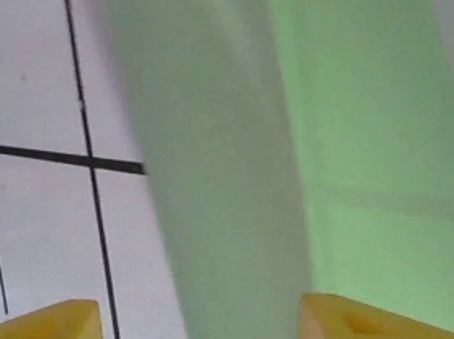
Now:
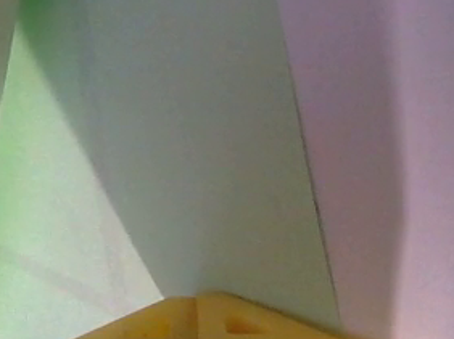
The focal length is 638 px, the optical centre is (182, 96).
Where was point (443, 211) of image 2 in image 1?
out of view
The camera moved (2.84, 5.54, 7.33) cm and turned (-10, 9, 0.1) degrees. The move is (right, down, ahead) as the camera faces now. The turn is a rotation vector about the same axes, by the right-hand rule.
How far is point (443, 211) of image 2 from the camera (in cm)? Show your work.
Same point in image 1: out of view, so can't triangulate
Depth ≈ 6.5 cm
